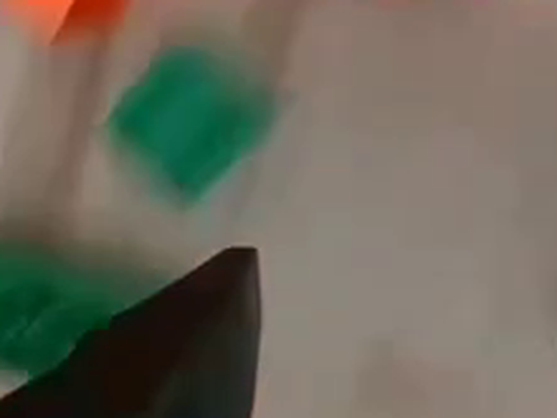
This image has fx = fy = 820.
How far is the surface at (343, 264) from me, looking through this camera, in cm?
approx. 22.3cm
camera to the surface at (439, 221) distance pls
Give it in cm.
approx. 21.2cm
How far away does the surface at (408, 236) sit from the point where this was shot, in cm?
approx. 21.5cm
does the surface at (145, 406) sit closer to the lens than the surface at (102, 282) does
yep
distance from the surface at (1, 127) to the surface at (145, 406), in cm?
approx. 19.4cm
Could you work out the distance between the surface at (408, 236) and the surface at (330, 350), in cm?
approx. 4.1cm
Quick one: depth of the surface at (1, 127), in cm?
approx. 24.3cm
